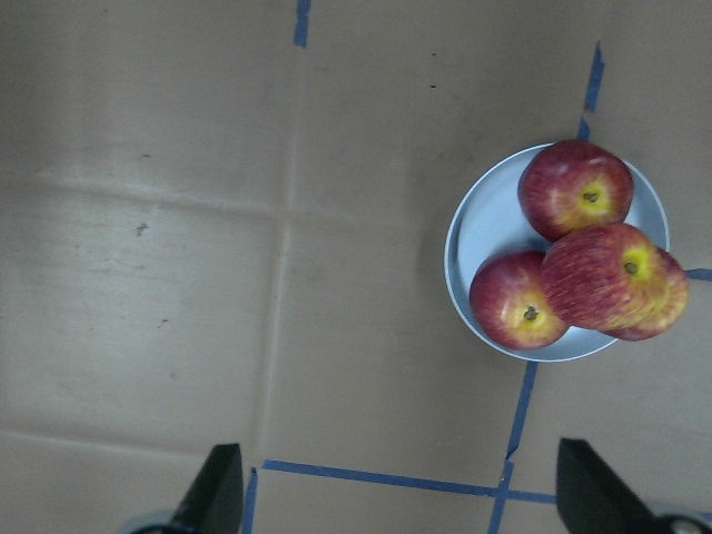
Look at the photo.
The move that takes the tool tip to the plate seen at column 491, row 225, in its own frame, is 97 mm to the right, 68 mm up and 275 mm forward.
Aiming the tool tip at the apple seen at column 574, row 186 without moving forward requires 137 mm to the right and 96 mm up.
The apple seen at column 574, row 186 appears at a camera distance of 356 mm.
